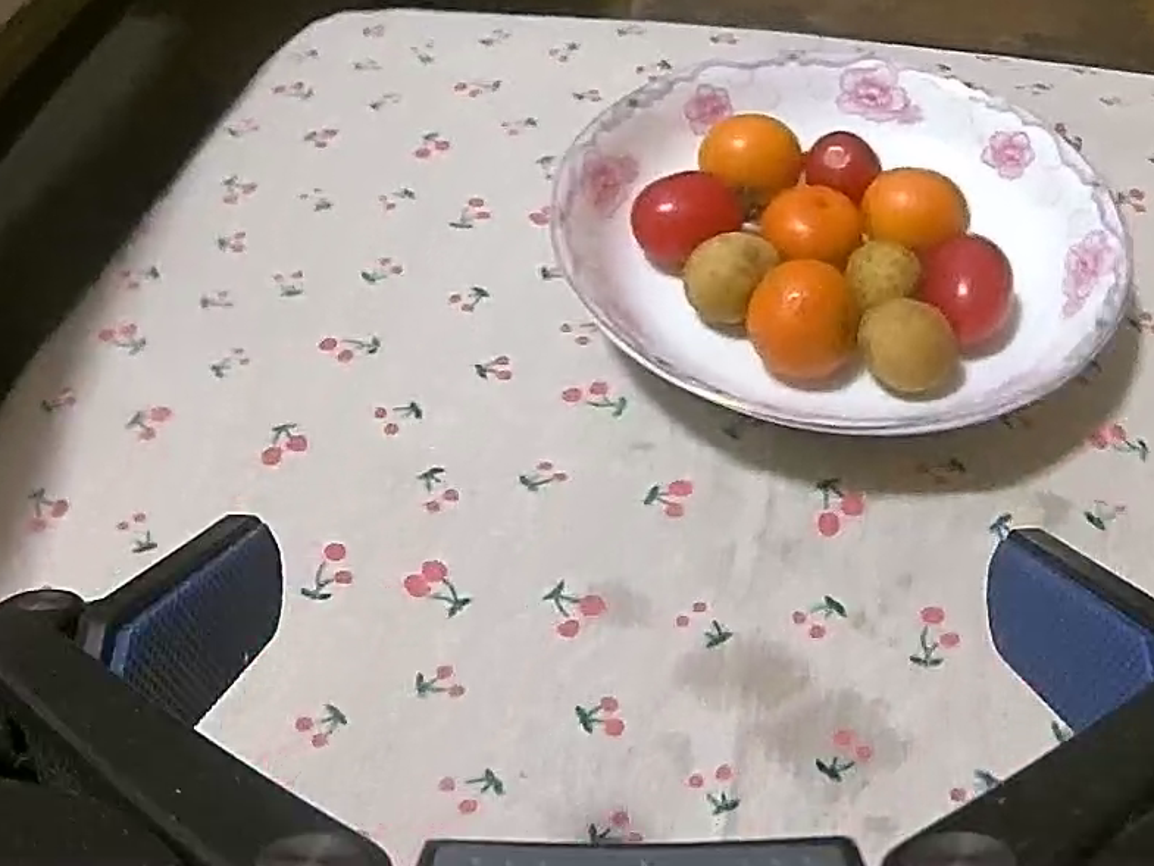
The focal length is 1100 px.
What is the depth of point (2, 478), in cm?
29.8
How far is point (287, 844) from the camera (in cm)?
6.2
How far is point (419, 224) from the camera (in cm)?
39.0
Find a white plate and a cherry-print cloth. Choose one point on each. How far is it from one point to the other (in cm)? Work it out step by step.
White plate: pixel (1032, 193), depth: about 37.0 cm
Cherry-print cloth: pixel (584, 605), depth: about 27.8 cm
Gap across the image: about 19.2 cm
Depth gap = 37.0 - 27.8 = 9.2 cm
Distance = sqrt(gap across the image^2 + depth gap^2) = sqrt(19.2^2 + 9.2^2) = 21.3 cm
